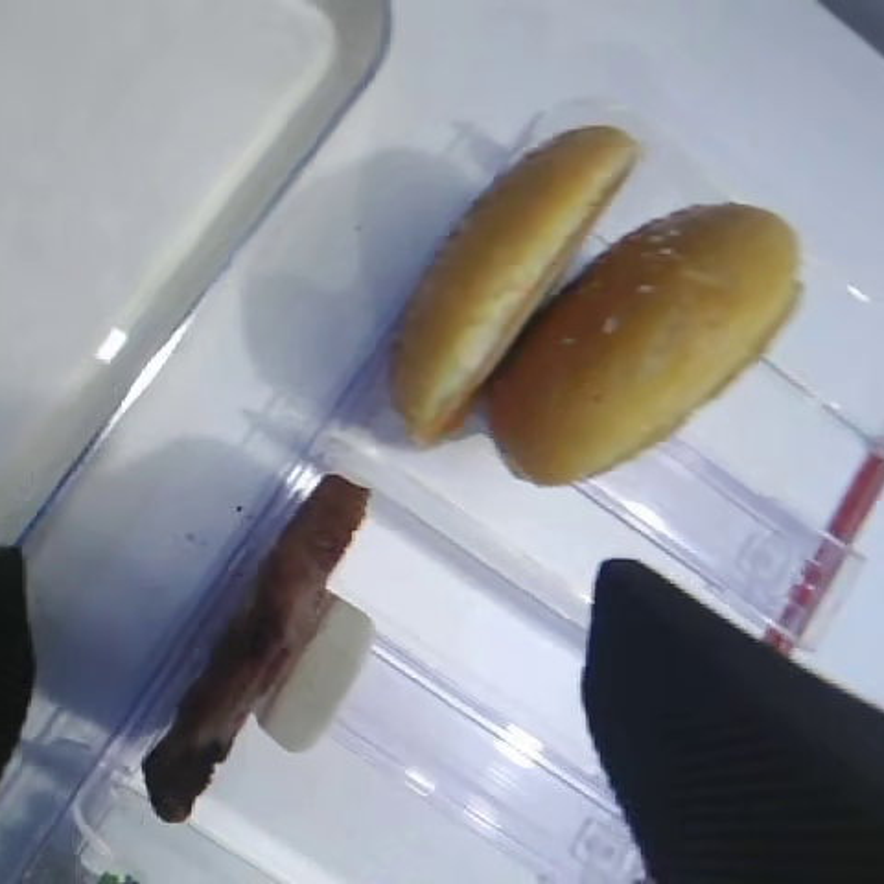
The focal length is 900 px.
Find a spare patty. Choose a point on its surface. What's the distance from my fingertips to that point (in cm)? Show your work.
Where the fingertips would meet: pixel (318, 598), depth: about 12.2 cm
Spare patty: pixel (264, 645), depth: about 19.1 cm
Forward = object depth - fingertip depth = 19.1 - 12.2 = 6.9 cm
Right of the fingertips: about -1.2 cm
Down from the fingertips: about 2.4 cm
Total distance = sqrt(forward^2 + right^2 + down^2) = sqrt(6.9^2 + (-1.2)^2 + 2.4^2) = 7.4 cm
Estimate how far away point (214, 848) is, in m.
0.272
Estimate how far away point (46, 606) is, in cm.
27.0
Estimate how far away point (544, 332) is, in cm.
23.5
